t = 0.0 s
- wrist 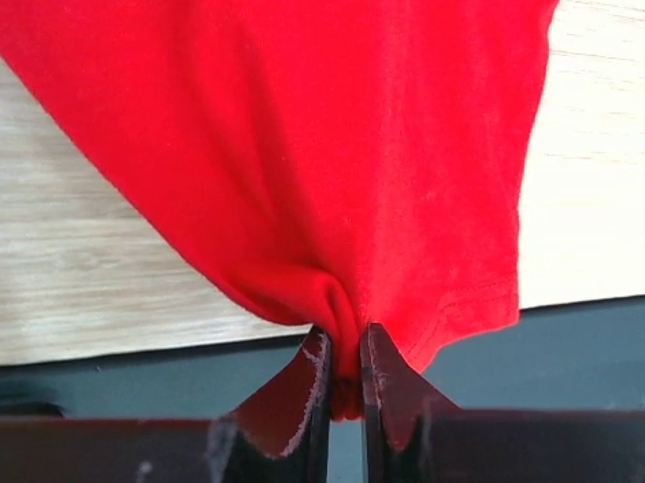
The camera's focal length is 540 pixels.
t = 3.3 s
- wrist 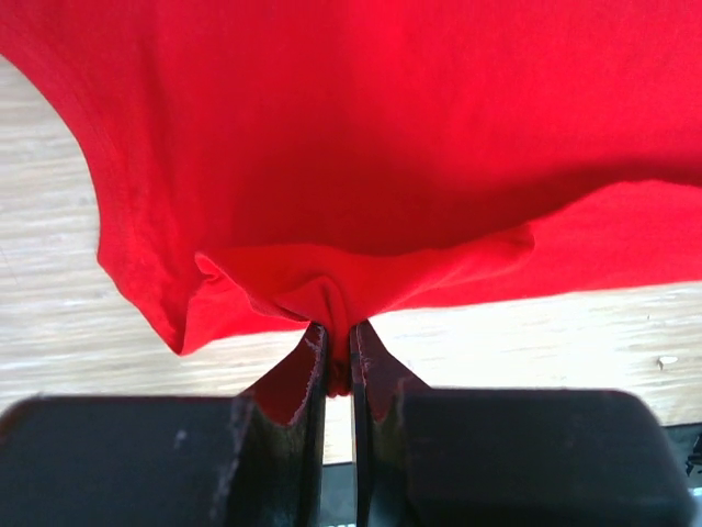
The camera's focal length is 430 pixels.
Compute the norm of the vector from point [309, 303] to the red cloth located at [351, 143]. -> It comes to 13.7cm.
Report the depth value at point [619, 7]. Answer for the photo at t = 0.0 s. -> Maybe 18.6cm.
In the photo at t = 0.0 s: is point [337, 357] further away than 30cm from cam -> Nope
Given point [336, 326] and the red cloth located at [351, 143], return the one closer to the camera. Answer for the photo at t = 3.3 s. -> Point [336, 326], I think.
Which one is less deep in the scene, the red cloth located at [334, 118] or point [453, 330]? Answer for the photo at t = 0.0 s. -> Pretty sure it's the red cloth located at [334, 118].
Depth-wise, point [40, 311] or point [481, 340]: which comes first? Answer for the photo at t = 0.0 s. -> Point [40, 311] is closer to the camera.
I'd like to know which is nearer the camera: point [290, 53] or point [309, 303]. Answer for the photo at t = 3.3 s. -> Point [309, 303], by the look of it.
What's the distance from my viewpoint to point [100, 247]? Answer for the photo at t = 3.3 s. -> 27.6cm from the camera.
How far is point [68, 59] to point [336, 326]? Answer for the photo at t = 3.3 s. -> My estimate is 20.7cm.
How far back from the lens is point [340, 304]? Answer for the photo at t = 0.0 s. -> Approximately 15.6cm.
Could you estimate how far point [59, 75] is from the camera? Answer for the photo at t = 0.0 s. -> The depth is 13.8cm.
